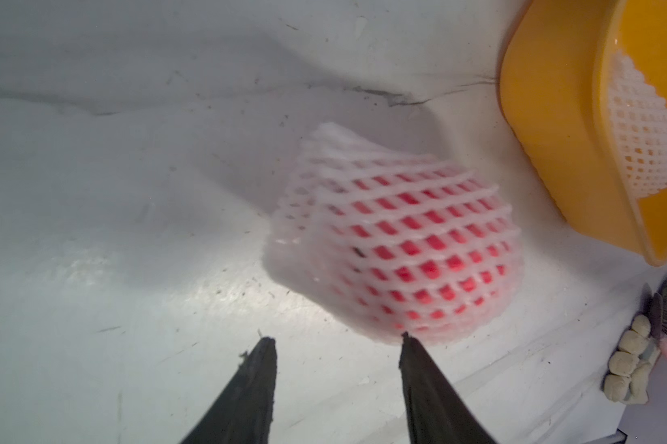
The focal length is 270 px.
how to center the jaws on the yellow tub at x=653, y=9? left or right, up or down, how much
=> 24.3 centimeters to the right / 11.6 centimeters up
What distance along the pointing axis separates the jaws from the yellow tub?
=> 19.0 centimeters
